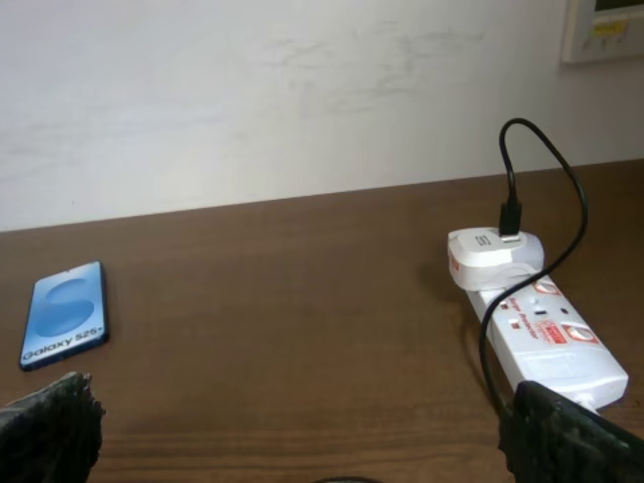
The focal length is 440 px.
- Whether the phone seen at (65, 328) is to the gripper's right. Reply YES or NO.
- NO.
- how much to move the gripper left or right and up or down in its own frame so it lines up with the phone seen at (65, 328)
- 22.8 cm left, 17.3 cm down.
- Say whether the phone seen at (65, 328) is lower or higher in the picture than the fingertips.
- Higher.
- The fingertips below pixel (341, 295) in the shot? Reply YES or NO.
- YES.
